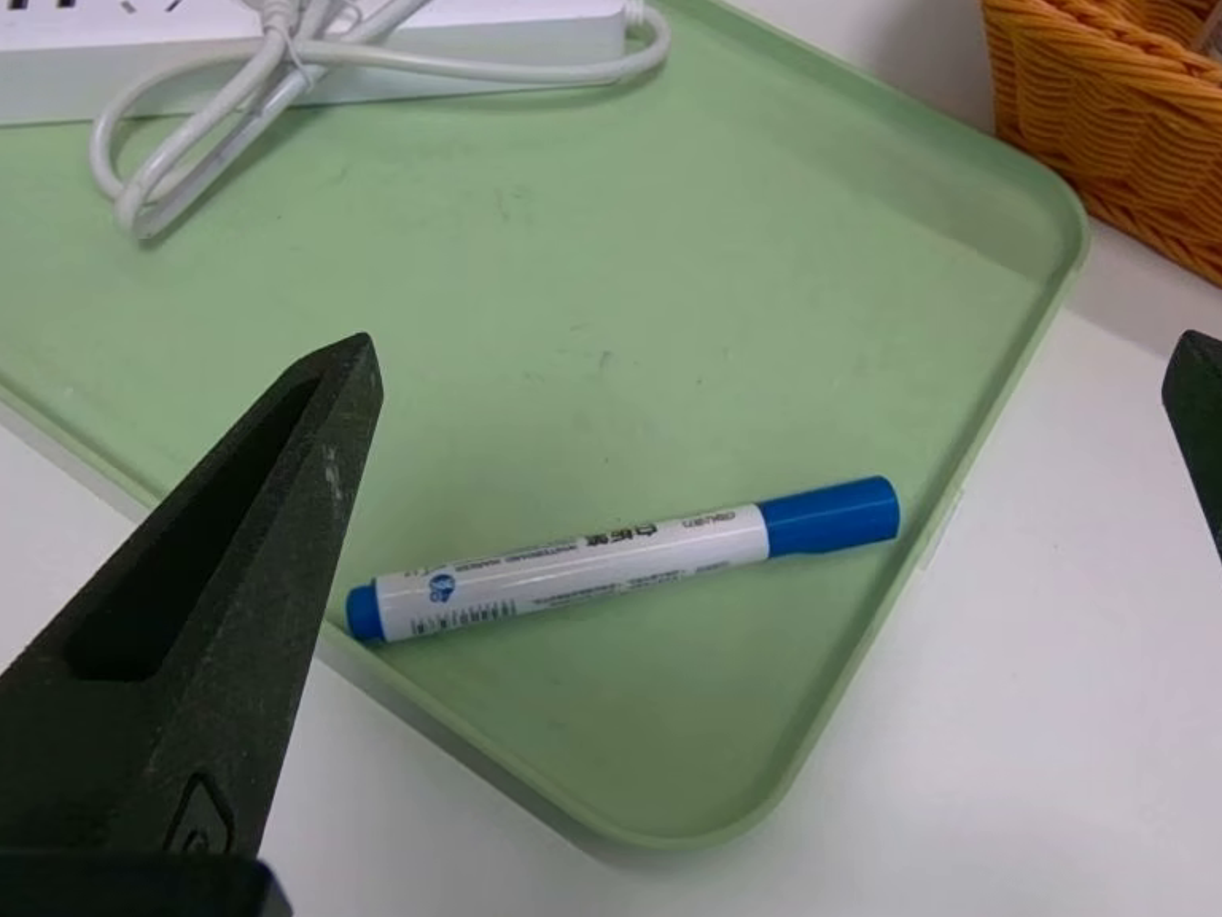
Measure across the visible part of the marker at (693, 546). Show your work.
Actual span ≈ 14.4 cm
Edges: (348, 617), (898, 505)
Span in the image = √((898 - 348)² + (617 - 505)²) = 561 px
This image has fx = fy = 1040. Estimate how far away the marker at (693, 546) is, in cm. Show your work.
Depth = focal length × actual span / span in the image = 1040 × 14.4 / 561 = 26.7 cm
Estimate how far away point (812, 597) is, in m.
0.279
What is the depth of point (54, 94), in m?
0.330
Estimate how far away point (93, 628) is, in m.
0.076
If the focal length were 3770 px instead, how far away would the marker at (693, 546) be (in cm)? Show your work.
Depth = focal length × actual span / span in the image = 3770 × 14.4 / 561 = 96.8 cm
